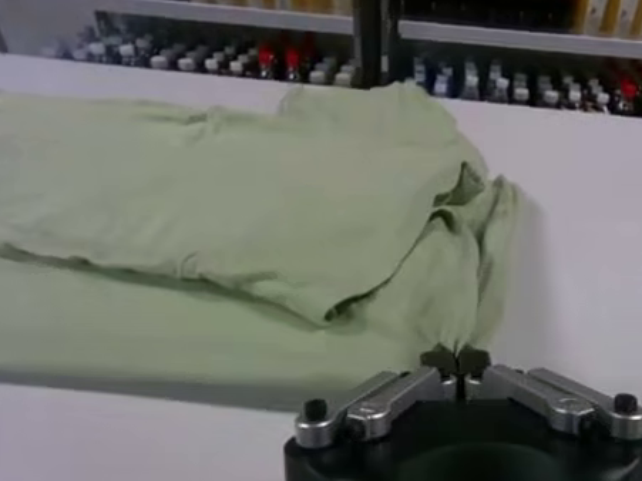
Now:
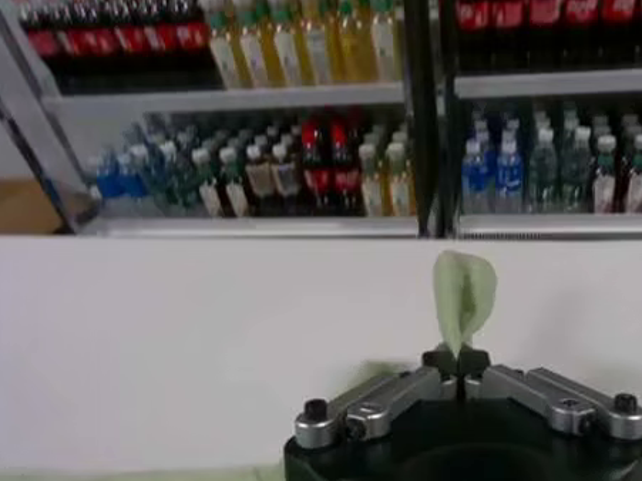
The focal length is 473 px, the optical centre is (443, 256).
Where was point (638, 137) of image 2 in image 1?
[547, 92]
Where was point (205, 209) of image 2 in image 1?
hidden
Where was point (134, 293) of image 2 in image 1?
[145, 91]
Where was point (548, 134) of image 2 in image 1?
[474, 80]
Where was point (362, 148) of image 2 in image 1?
[313, 74]
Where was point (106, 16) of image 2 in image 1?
out of view
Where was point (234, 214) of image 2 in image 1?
hidden
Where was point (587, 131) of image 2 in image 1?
[506, 81]
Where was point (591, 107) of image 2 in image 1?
[515, 68]
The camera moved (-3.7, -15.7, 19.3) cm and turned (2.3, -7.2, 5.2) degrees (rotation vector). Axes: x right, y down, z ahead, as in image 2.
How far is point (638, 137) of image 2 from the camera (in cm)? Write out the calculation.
Same point in image 1: (547, 92)
Lens distortion: small
Without the rotation = (547, 92) rotated by (-2.3, 7.2, -5.2) degrees = (594, 96)
Disparity in x = 594 − 638 = -44 px
Pixels from centre = 594 − 443 = 151 px
Depth = (focal length × move right − pixels from centre × move ahead) ÷ disparity = (473 × (-3.7) − 151 × 19.3) ÷ (-44) = (-1750.1 − 2914.3) ÷ (-44) = -4664.4 ÷ (-44) = 106.0 cm
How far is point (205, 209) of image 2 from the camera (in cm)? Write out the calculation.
Same point in image 1: hidden, so can't triangulate
Estimated depth ≈ 125.6 cm
